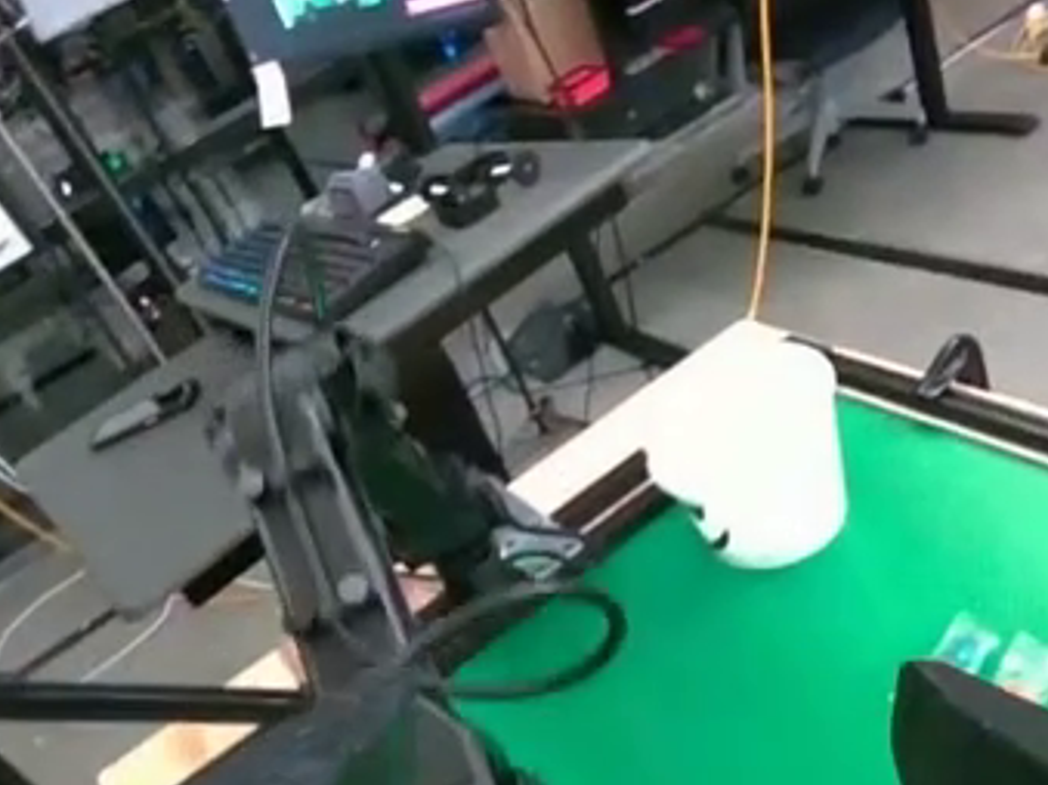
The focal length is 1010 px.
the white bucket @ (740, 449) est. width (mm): 140
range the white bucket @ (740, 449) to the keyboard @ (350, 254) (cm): 67.4
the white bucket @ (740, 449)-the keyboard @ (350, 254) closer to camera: white bucket
